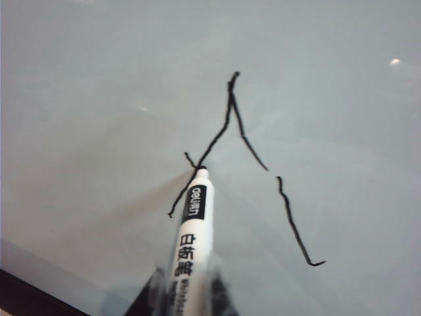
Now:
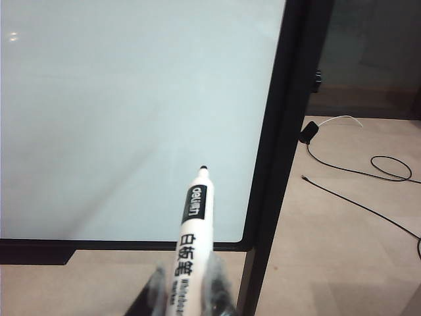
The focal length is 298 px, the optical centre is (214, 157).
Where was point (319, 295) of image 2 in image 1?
out of view
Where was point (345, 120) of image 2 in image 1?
out of view
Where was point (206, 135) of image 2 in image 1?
out of view
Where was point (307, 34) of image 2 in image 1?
out of view
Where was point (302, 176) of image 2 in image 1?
out of view
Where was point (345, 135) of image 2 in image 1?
out of view
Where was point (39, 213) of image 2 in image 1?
out of view
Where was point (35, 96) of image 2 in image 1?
out of view
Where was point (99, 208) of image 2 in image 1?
out of view
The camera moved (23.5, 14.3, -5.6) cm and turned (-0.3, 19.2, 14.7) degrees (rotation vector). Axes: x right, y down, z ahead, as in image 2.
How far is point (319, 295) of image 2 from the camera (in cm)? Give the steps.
In image 1: out of view, so can't triangulate
Depth by eye ≈ 106.3 cm
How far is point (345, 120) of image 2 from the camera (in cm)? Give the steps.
In image 1: out of view, so can't triangulate
Depth by eye ≈ 243.4 cm
